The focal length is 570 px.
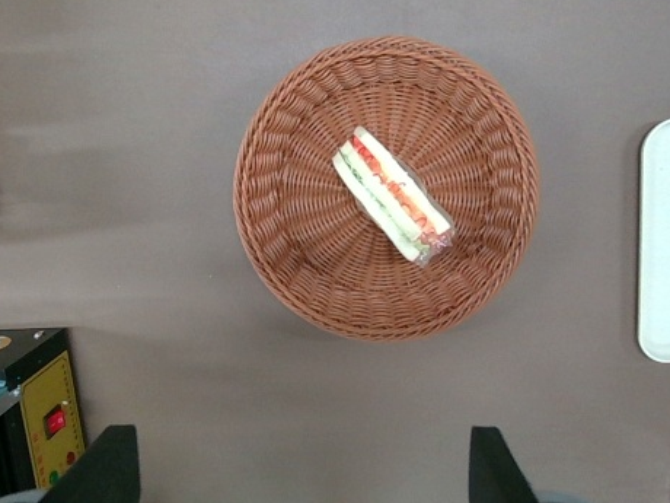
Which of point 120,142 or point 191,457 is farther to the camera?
point 191,457

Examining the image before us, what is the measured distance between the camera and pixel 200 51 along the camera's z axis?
57.8 cm

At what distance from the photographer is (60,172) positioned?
612 millimetres

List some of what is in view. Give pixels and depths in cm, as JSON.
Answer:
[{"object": "round reddish-brown wicker basket", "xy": [289, 247], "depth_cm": 59.8}, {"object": "triangular pale-bread sandwich", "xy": [392, 194], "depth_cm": 50.5}]

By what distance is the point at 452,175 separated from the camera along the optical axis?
576mm

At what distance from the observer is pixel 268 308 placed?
634mm

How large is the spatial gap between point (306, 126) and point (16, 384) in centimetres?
37.6

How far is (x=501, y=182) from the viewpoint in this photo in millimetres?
562

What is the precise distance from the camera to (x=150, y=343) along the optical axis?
2.132 feet

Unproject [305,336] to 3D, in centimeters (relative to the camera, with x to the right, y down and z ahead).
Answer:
(-3.3, 9.5, 63.8)

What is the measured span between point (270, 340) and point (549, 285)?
31.7 cm

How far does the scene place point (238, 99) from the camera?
1.924ft

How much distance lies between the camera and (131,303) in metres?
0.641

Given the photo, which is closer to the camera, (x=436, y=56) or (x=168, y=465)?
(x=436, y=56)

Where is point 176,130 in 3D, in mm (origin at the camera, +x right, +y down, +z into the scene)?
(-165, -127, 596)

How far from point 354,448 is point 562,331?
275 mm

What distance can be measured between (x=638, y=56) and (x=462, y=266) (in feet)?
0.899

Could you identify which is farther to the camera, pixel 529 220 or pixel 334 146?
pixel 334 146
